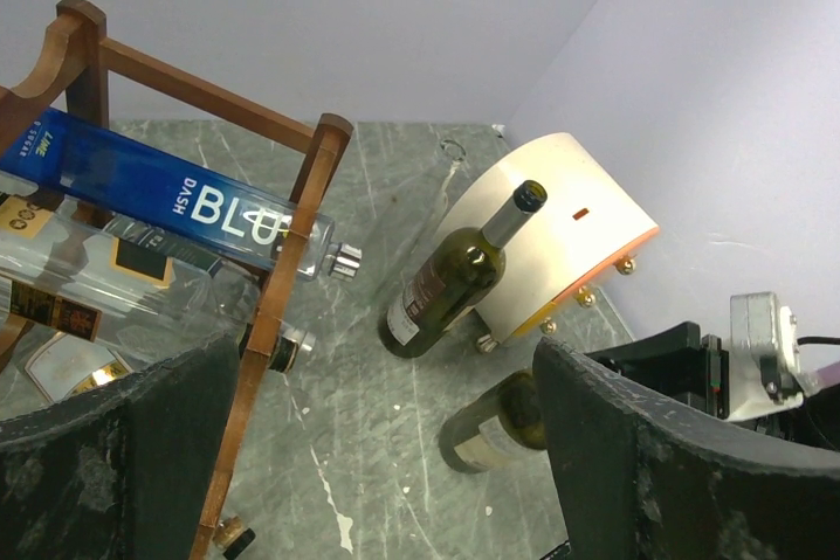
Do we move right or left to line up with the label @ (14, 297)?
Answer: Left
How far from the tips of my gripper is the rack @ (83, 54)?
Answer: ~39 centimetres
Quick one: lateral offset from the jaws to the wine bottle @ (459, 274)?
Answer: Right 6 centimetres
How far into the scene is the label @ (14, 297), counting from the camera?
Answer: ~34 centimetres
